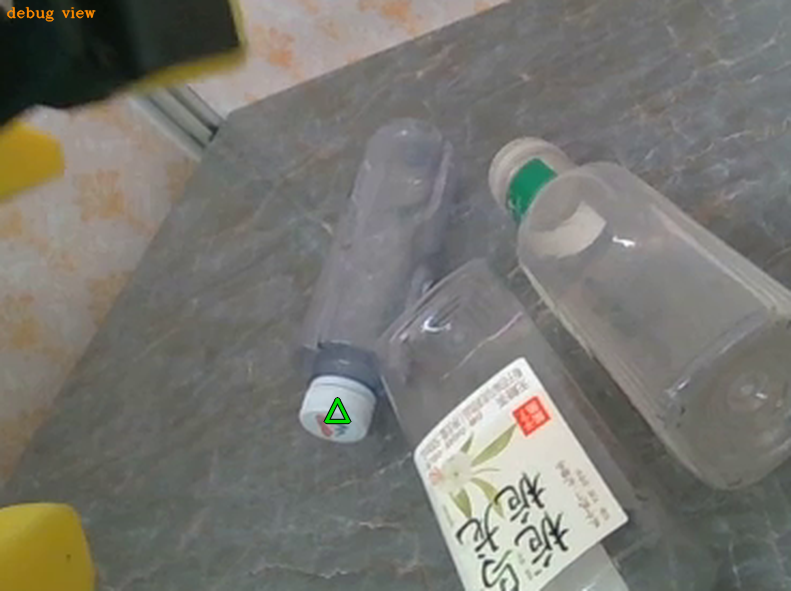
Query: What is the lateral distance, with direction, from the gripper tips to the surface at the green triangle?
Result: left 73 mm
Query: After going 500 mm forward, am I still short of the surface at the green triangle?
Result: no
